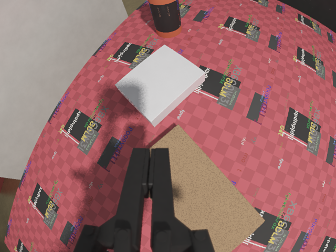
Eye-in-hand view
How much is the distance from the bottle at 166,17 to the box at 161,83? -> 12.7 centimeters.
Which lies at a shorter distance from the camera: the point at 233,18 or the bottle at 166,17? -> The bottle at 166,17.
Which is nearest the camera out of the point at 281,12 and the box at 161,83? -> The box at 161,83.
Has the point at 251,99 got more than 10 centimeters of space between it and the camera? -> Yes.
